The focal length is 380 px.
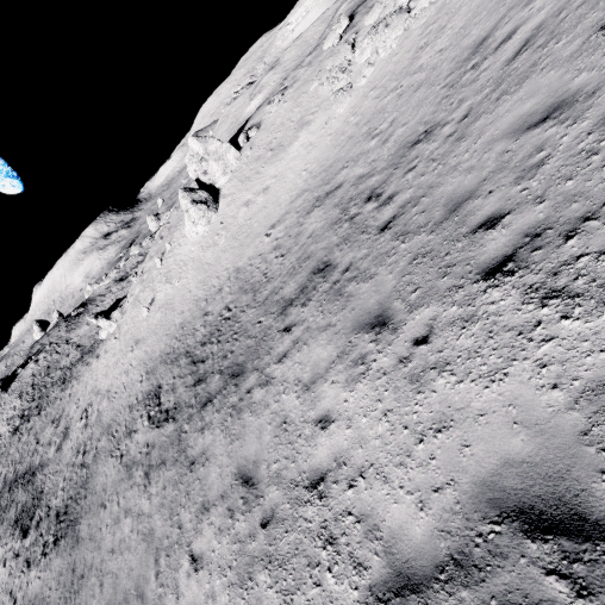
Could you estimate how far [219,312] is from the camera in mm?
16841

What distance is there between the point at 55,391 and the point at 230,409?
3793 centimetres

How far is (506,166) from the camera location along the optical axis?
6458mm

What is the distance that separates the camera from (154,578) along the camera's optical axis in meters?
8.51

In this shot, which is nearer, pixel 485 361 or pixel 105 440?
pixel 485 361

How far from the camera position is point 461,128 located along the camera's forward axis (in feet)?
28.4

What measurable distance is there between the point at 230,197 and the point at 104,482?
16.6 m

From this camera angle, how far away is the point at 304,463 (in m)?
6.66

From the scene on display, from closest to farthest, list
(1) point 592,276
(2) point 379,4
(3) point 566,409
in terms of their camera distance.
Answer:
1. (3) point 566,409
2. (1) point 592,276
3. (2) point 379,4

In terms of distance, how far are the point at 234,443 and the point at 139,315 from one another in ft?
64.4

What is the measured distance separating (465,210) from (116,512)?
555 inches

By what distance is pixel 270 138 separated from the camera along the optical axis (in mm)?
22518

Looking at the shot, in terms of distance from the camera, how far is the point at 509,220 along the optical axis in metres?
5.62

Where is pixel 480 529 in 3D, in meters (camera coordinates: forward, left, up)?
(3.66, -1.69, -2.17)

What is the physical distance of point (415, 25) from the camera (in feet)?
48.4

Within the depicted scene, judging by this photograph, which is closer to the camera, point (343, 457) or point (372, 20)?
point (343, 457)

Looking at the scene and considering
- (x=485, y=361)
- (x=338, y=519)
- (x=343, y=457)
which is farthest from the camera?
(x=343, y=457)

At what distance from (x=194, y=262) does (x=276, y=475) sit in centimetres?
1833

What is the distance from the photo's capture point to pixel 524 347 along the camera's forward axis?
4308 millimetres

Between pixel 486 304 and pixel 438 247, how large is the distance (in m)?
1.94

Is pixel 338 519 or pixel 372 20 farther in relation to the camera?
pixel 372 20

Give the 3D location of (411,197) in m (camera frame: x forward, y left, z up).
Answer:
(8.89, -2.44, 2.37)

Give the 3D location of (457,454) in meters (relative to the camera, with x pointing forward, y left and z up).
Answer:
(4.30, -1.72, -1.70)
